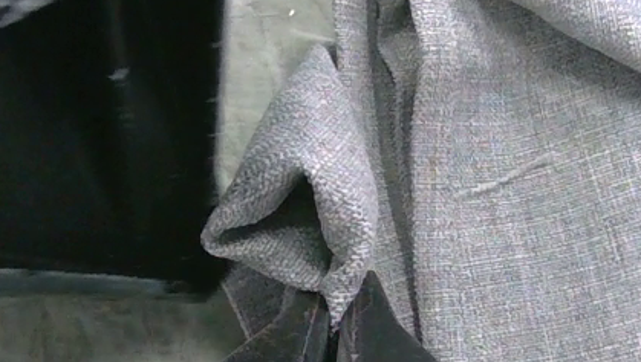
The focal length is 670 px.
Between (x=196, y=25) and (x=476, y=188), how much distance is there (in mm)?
89

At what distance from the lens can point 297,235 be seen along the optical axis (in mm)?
135

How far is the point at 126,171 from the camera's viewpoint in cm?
11.1

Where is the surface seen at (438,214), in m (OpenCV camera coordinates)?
(0.030, 0.009, 0.166)

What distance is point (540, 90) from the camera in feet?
0.558

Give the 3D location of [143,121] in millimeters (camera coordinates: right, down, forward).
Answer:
(-29, -10, 112)

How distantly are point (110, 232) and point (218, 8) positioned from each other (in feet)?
0.132

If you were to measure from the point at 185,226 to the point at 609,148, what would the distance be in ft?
0.349

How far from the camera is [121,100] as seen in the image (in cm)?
10.7

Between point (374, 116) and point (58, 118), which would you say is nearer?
point (58, 118)

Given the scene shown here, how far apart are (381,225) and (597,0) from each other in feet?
0.247

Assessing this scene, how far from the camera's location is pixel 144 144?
114mm

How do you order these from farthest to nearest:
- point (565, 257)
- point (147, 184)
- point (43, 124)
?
point (565, 257)
point (147, 184)
point (43, 124)

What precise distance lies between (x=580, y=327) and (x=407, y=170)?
0.057 metres

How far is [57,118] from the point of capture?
9.7cm

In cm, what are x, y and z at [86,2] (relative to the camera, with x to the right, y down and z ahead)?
(-3.2, -2.5, 9.5)

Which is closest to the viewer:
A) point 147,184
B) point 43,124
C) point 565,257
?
point 43,124

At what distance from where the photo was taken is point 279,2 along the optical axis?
0.189 meters

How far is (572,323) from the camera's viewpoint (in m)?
0.154

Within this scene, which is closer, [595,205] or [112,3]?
[112,3]

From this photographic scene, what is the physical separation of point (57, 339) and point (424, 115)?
0.102m

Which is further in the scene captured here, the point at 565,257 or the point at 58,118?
the point at 565,257

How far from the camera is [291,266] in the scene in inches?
5.19
